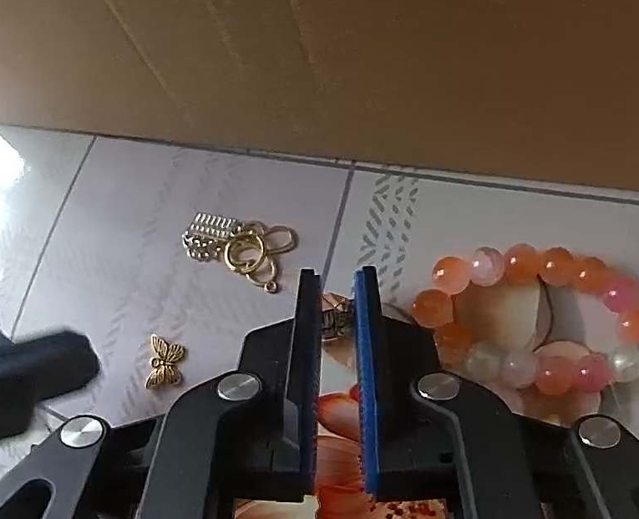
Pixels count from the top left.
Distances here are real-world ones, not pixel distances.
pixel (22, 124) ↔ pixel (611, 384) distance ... 21.8 cm
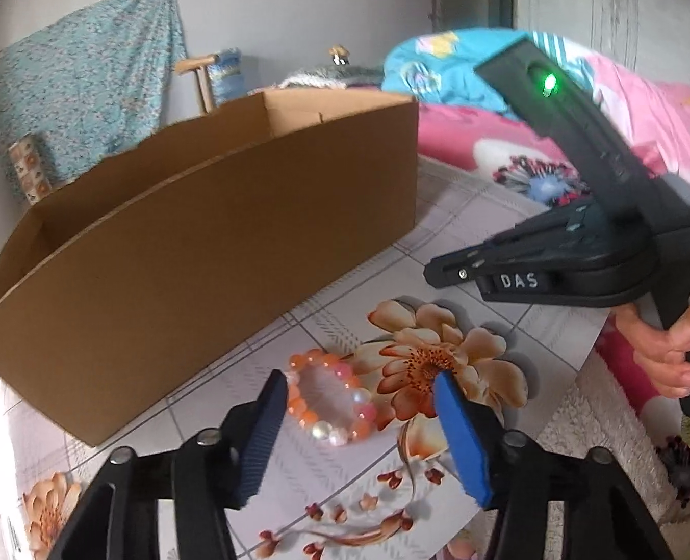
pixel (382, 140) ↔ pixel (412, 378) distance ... 14.1 cm
